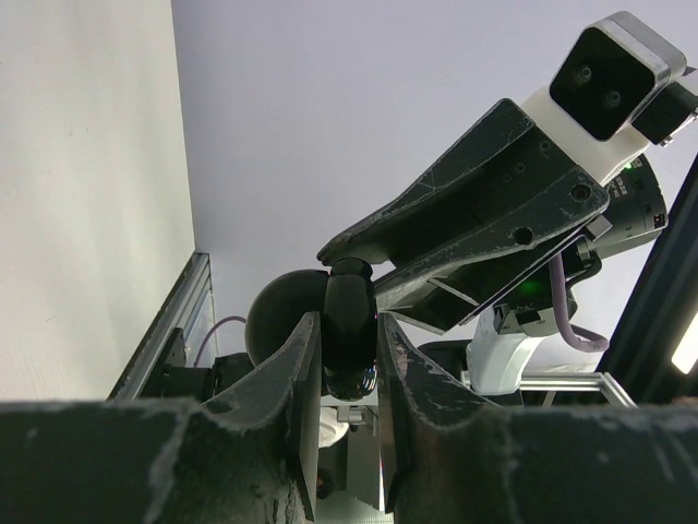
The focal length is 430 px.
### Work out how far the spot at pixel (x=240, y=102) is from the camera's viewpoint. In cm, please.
~68.0 cm.

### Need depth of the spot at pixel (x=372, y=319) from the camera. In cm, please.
~14.6 cm.

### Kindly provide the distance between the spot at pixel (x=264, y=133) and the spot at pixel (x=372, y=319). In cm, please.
~62.7 cm.

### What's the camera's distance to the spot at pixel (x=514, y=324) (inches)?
~13.8 in.

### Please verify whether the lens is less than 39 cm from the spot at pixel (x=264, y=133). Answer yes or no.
No.

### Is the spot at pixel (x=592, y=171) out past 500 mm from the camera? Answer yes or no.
No.

